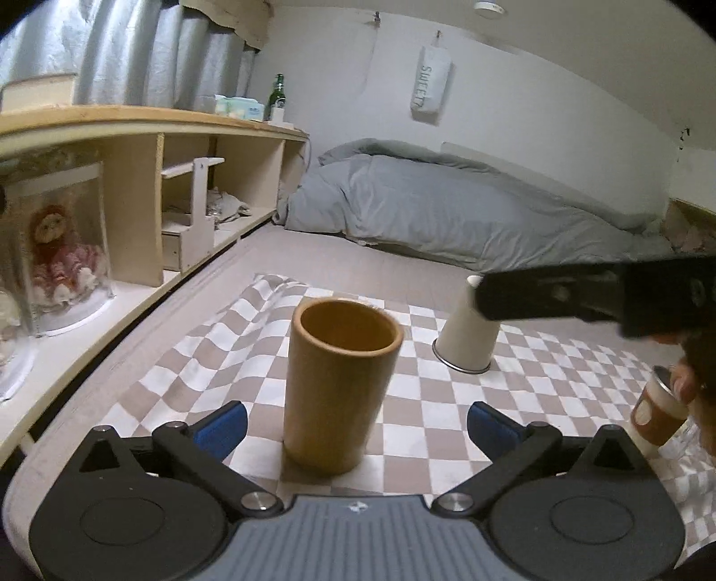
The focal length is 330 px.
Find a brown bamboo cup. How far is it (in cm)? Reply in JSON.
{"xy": [336, 376], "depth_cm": 18.9}
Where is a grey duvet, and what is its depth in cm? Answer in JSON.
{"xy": [394, 194], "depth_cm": 101.5}
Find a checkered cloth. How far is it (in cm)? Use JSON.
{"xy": [570, 384], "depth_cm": 40.7}
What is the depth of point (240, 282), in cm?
59.9
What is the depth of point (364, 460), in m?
0.260
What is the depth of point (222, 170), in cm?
101.5
